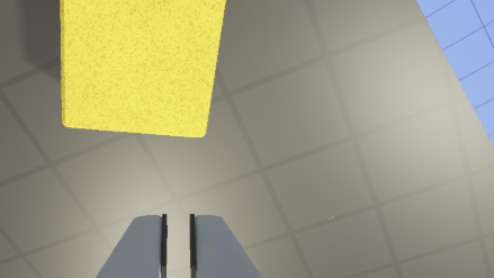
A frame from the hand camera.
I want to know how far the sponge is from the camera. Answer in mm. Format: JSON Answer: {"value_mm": 205}
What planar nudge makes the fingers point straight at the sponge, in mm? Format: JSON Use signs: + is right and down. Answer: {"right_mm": -15, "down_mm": -11}
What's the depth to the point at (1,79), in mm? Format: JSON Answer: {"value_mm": 259}
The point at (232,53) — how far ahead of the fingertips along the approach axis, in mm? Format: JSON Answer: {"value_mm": 145}
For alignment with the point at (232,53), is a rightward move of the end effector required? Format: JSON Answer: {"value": true}
